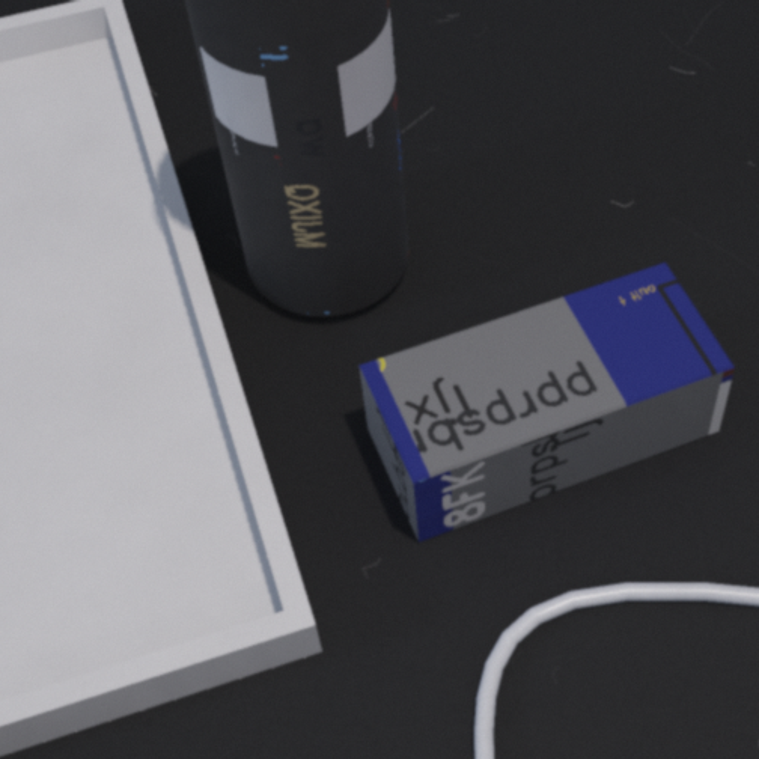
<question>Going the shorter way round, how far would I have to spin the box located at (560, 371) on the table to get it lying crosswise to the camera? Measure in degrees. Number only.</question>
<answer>20</answer>
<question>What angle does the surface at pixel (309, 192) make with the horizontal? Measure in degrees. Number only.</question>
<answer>90</answer>
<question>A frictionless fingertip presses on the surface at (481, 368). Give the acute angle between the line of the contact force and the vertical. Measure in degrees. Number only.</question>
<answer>0</answer>
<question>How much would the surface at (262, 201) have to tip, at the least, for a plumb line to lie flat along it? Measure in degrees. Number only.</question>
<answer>0</answer>
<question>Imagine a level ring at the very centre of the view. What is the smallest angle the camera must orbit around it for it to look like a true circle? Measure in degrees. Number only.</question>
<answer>36</answer>
